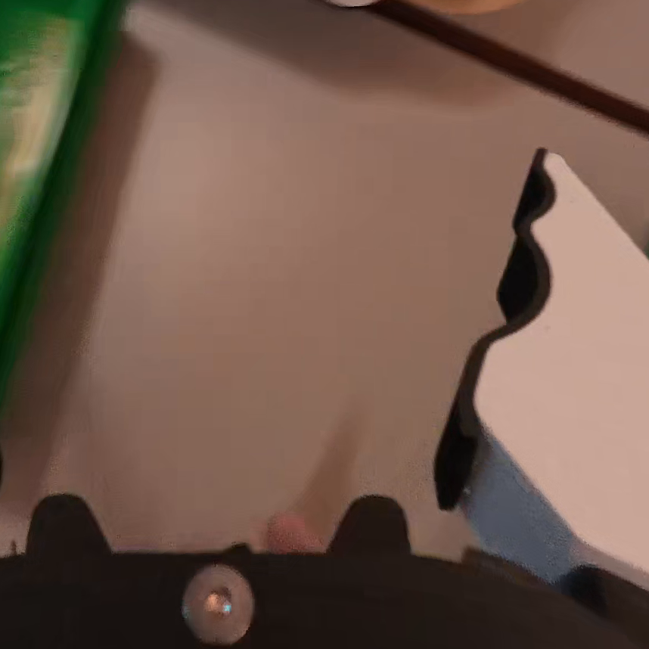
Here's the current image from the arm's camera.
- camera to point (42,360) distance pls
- 36.1 cm.
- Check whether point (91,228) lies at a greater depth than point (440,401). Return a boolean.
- False
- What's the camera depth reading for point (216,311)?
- 39.1 cm.
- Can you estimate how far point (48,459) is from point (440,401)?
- 24.6 cm.
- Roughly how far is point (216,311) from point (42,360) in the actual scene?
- 11.1 cm.
